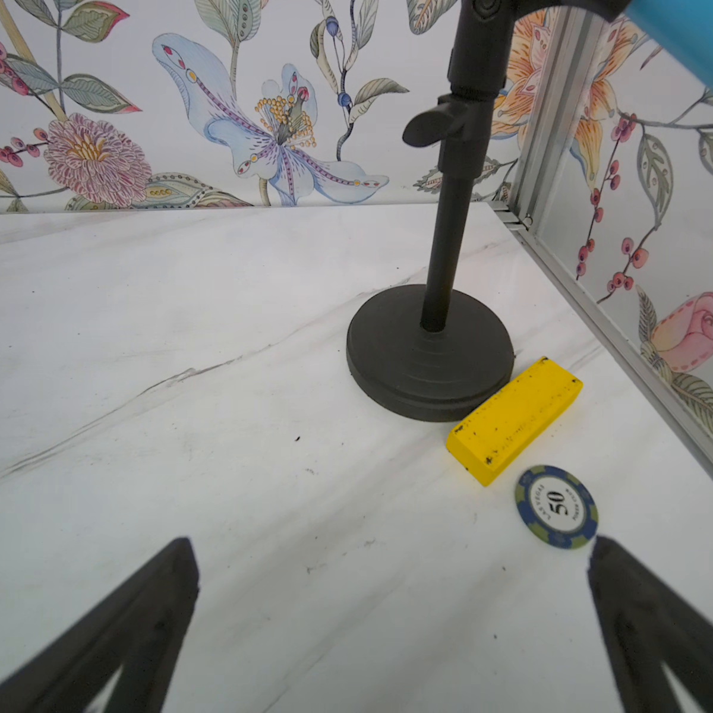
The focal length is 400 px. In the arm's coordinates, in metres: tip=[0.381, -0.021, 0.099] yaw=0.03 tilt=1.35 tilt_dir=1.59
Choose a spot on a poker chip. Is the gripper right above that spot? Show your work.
Poker chip: at (553, 498)
Where the gripper would land: (377, 678)
Error right in the image: about 0.088 m
Error up in the image: about 0.070 m
Image right, in the arm's axes = (cos(yaw), sin(yaw)) = (cos(0.03), sin(0.03)) = (1.000, 0.030)
Image up, in the arm's axes = (-sin(yaw), cos(yaw)) = (-0.030, 1.000)
Move = error right * image right + error up * image up = 0.088 * (1.000, 0.030) + 0.070 * (-0.030, 1.000) = (0.086, 0.073) m
Target = tip + move = (0.381, -0.021) + (0.086, 0.073) = (0.467, 0.052) m
Length of the move = sqrt(0.086^2 + 0.073^2) = 0.113 m
Lined up (within 0.02 m)? 0.113 >= 0.02, so no
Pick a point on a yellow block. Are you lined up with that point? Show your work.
Yellow block: at (517, 414)
Where the gripper would land: (377, 678)
Error right in the image: about 0.075 m
Error up in the image: about 0.110 m
Image right, in the arm's axes = (cos(yaw), sin(yaw)) = (cos(0.03), sin(0.03)) = (1.000, 0.030)
Image up, in the arm's axes = (-sin(yaw), cos(yaw)) = (-0.030, 1.000)
Move = error right * image right + error up * image up = 0.075 * (1.000, 0.030) + 0.110 * (-0.030, 1.000) = (0.072, 0.112) m
Target = tip + move = (0.381, -0.021) + (0.072, 0.112) = (0.453, 0.091) m
Length of the move = sqrt(0.072^2 + 0.112^2) = 0.133 m
Lined up (within 0.02 m)? 0.133 >= 0.02, so no
